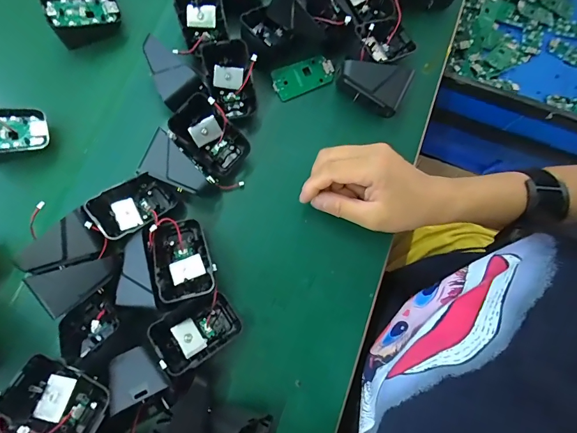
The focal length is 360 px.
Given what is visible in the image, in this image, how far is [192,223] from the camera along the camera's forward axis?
0.315m

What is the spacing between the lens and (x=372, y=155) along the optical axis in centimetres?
29.9

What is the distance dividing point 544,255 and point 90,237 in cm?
31.9

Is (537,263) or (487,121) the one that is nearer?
(537,263)

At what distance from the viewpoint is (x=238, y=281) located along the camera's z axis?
330 mm

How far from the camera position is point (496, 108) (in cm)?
54.5

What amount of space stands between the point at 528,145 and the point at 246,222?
0.503 metres

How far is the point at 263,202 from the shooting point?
357mm

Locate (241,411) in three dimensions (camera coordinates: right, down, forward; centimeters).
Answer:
(-3.8, 15.3, 28.5)

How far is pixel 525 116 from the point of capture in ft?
1.787

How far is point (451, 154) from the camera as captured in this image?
784 millimetres

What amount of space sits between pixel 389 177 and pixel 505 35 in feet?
1.722

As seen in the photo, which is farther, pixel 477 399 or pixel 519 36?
pixel 519 36

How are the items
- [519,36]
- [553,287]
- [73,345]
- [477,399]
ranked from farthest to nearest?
1. [519,36]
2. [73,345]
3. [553,287]
4. [477,399]

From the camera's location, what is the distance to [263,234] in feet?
1.155

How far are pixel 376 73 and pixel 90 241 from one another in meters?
0.290

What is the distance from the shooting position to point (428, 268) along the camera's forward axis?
0.467 metres

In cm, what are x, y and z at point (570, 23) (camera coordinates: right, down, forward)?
(47.5, -32.7, 65.7)

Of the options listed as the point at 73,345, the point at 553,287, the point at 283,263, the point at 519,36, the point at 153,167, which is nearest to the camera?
the point at 553,287

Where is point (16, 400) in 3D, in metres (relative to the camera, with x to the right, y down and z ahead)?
(-0.186, 0.126, 0.235)

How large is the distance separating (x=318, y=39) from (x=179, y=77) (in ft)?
0.462

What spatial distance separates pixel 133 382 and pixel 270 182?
210mm

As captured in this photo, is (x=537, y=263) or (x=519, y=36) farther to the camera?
(x=519, y=36)
